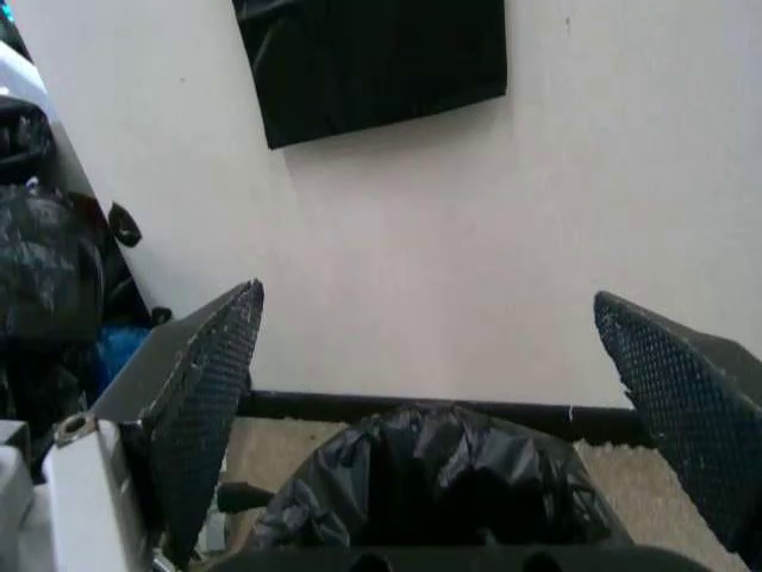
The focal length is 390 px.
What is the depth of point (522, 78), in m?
0.418
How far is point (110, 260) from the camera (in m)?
0.725
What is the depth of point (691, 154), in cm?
39.6
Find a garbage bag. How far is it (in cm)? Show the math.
Position in the image: (339, 66)
Opposite edges: (253, 73), (506, 73)
Span in the image = 506 − 253 = 253 px
Actual span ≈ 30.8 cm
Depth = focal length × actual span / span in the image = 390 × 30.8 / 253 = 47.5 cm
